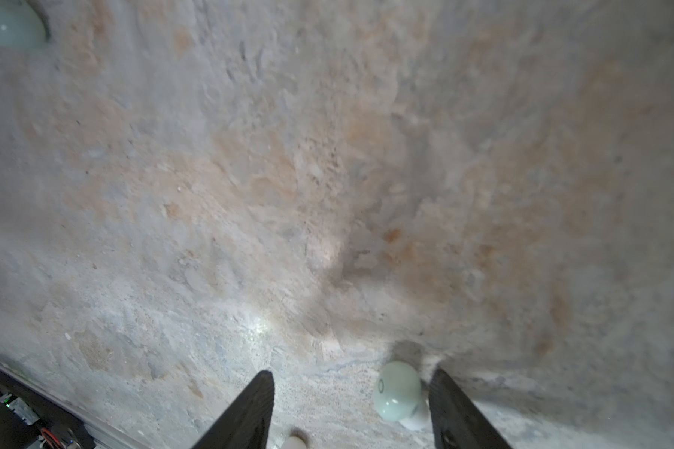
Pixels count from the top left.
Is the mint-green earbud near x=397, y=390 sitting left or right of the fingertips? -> right
